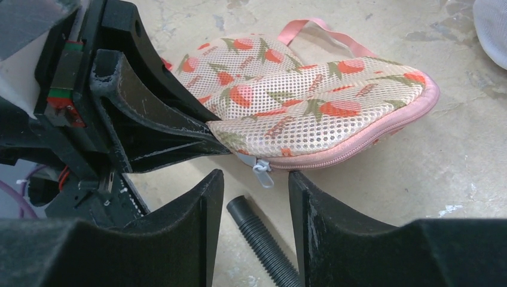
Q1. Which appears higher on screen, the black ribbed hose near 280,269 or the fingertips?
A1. the fingertips

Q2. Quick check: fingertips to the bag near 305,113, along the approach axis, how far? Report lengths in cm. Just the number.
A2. 3

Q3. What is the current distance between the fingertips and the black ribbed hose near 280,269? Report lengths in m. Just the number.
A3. 0.14

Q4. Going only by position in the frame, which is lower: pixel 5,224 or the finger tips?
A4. pixel 5,224

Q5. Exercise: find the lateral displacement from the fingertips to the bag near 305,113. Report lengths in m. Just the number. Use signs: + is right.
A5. +0.03

